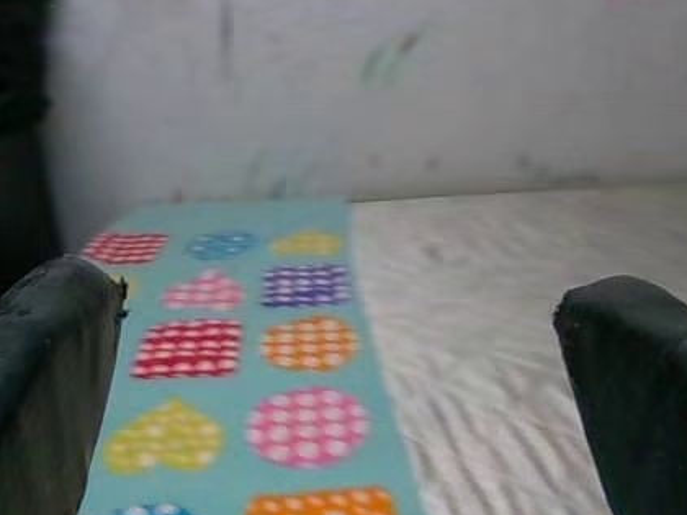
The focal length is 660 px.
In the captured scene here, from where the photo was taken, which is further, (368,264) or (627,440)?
(368,264)

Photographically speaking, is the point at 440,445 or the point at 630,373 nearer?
the point at 630,373

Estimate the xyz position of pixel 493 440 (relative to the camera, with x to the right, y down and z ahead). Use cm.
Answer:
(14.2, 17.7, 65.7)

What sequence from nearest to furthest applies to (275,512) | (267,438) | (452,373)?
(275,512) < (267,438) < (452,373)

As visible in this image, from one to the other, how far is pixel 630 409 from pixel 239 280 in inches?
36.37

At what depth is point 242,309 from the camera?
35.91 inches

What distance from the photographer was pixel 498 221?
1193 millimetres

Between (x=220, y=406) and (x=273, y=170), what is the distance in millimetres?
687

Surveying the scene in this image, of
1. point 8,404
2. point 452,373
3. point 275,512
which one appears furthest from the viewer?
point 452,373

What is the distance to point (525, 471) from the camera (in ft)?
2.025

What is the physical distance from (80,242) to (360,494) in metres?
0.962

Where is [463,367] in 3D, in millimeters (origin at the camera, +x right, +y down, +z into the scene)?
(135, 126, 778)

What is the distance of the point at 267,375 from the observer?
2.522ft

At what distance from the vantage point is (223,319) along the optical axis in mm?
889

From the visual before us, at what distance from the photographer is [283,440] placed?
0.665 metres

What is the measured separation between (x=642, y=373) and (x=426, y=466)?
1.879ft

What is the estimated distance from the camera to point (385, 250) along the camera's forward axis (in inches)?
42.85

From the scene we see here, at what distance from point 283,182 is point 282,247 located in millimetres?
261

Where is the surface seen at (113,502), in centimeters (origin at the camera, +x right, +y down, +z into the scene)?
(-20.8, 22.3, 58.8)

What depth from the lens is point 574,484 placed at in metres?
0.601

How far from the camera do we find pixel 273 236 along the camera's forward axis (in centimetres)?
115.0

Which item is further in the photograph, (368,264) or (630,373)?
(368,264)

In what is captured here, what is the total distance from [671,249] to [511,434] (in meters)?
0.546
